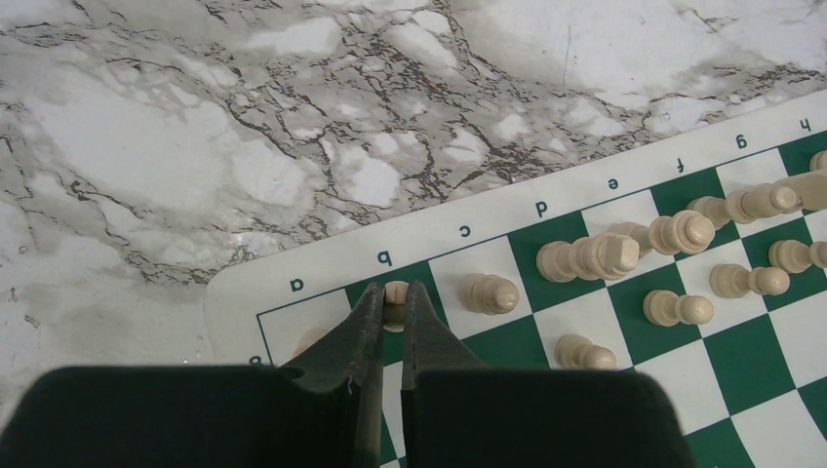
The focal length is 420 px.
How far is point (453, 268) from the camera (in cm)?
18.2
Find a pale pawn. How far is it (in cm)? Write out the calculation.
Location: (670, 309)
Edge pixels: (643, 308), (713, 308)
Apparent span = 713 - 643 = 70 px
True span: about 2.7 cm
Depth = focal length * true span / apparent span = 420 * 2.7 / 70 = 16.2 cm
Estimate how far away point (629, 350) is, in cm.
18.7
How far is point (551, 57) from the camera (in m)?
0.201
